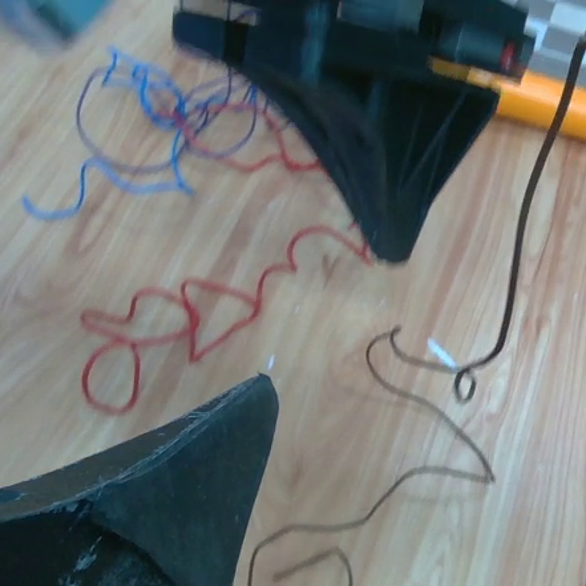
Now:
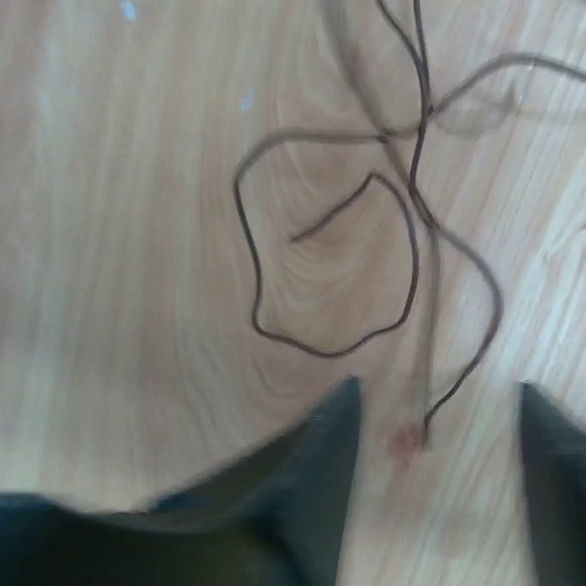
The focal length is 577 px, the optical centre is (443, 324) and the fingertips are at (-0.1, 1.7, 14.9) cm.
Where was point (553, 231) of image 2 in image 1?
[418, 567]
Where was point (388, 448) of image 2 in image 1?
out of view
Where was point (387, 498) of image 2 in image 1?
out of view
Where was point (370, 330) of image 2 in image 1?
out of view
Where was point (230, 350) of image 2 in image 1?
out of view
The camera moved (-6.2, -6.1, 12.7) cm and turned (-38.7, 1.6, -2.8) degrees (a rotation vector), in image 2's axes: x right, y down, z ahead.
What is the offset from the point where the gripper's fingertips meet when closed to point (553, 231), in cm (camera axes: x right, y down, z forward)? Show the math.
In image 1: (418, 567)
Lens distortion: small
Without the rotation = (418, 567) rotated by (38.7, -1.6, 2.8) degrees = (401, 158)
Disparity in x = 401 - 553 = -152 px
Pixels from centre = 401 - 443 = -42 px
Depth = (focal length * move right - pixels from centre * move ahead) / disparity = (577 * (-6.2) - (-42) * 12.7) / (-152) = (-3577.4 - (-533.4)) / (-152) = -3044 / (-152) = 20.0 cm
Right of the camera = (x - centre x) * depth / focal length = (553 - 443) * 20.0 / 577 = 3.8 cm
Down from the camera = (y - centre y) * depth / focal length = (231 - 324) * 20.0 / 577 = -3.2 cm
Offset = (right, down, depth) - fingertips = (3.8, -3.2, 20.0) - (-0.1, 1.7, 14.9) = (3.9, -4.9, 5.1) cm
Between the fingers? no
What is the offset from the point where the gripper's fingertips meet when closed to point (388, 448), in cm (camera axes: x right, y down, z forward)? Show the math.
In image 1: out of view, so can't triangulate
Estimated depth ≈ 21.2 cm
Right of the camera = (x - centre x) * depth / focal length = (388 - 443) * 21.2 / 577 = -2.0 cm
Down from the camera = (y - centre y) * depth / focal length = (448 - 324) * 21.2 / 577 = 4.6 cm
Offset = (right, down, depth) - fingertips = (-2.0, 4.6, 21.2) - (-0.1, 1.7, 14.9) = (-1.9, 2.9, 6.3) cm
Between the fingers? no
